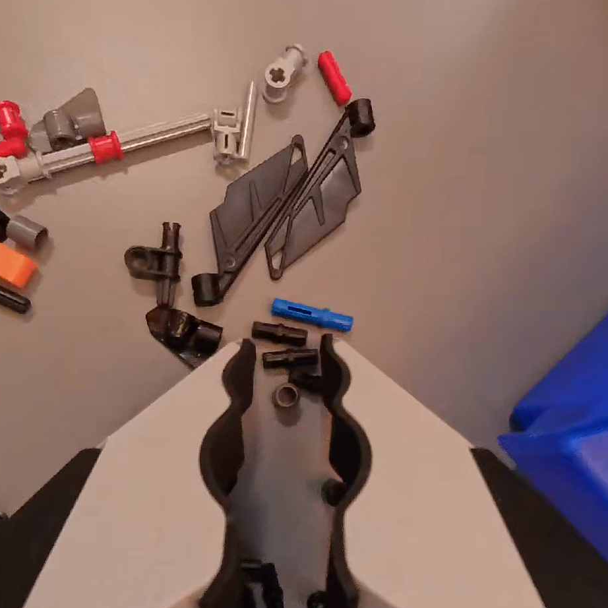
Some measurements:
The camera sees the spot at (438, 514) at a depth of 8 cm.
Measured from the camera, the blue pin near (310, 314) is 16 cm away.
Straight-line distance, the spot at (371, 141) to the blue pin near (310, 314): 6 cm.
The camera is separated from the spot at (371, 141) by 18 cm.
